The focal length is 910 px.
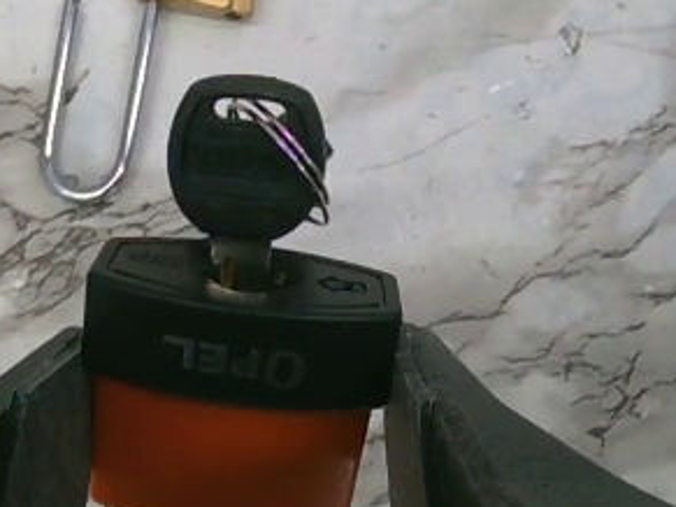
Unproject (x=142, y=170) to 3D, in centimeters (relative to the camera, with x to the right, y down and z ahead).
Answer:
(-5.1, -2.1, 23.3)

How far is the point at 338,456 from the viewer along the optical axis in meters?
0.138

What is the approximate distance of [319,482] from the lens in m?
0.138

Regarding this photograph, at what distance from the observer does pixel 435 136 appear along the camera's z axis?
24.4 cm

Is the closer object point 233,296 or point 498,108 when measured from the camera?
point 233,296

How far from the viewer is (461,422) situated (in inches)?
4.02

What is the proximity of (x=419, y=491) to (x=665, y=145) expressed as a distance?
0.177 metres

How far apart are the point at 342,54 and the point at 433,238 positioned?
5.4cm

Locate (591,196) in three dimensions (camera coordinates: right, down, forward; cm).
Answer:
(6.8, -1.5, 24.8)

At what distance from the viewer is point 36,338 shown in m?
0.225

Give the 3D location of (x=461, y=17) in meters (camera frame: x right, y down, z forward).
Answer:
(0.033, -0.064, 0.248)

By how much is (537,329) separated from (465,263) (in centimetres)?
2.5

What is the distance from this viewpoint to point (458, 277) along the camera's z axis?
24.1cm

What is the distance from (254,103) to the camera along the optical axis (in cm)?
12.5

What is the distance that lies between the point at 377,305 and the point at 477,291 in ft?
0.367

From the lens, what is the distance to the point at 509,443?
0.315 feet

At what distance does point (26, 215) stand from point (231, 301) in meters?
0.121

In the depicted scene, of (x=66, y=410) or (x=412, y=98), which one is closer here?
(x=66, y=410)

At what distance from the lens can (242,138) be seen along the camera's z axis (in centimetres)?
12.5

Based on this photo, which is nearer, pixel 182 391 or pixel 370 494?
pixel 182 391

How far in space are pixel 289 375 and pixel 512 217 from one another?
131mm
